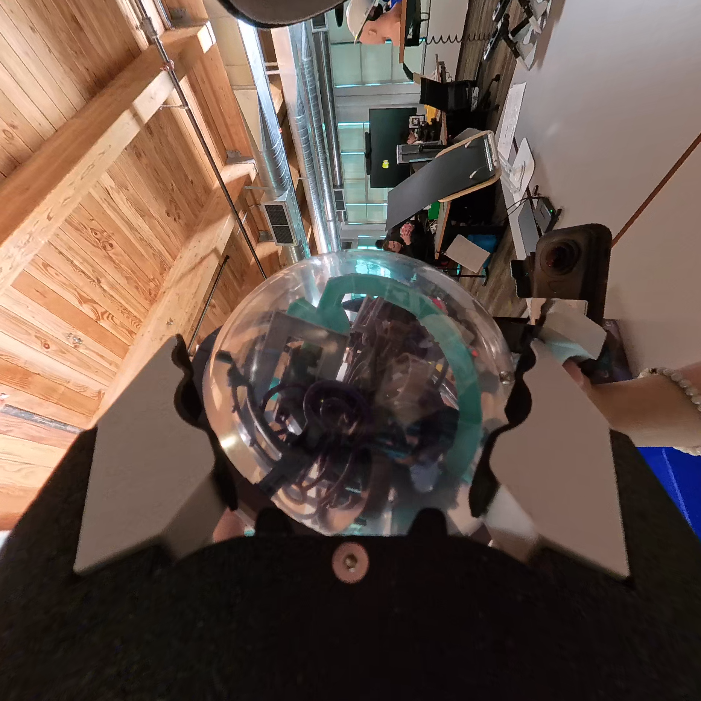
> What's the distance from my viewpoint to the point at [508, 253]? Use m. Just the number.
3.2
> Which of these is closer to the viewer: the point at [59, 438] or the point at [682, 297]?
point at [682, 297]
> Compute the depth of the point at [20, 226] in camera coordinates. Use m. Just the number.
1.6
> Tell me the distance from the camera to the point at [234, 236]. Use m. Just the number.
4.3
